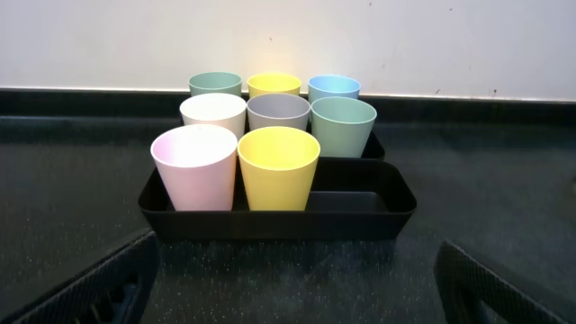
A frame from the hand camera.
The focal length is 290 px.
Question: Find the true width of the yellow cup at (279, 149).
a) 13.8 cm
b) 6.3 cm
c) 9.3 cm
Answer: b) 6.3 cm

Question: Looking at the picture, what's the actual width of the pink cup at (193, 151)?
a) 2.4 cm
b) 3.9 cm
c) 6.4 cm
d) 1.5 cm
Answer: c) 6.4 cm

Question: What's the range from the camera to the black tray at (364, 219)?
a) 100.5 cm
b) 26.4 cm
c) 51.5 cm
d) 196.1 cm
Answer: b) 26.4 cm

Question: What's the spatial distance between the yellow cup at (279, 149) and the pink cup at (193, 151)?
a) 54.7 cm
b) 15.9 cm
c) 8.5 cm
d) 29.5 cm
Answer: c) 8.5 cm

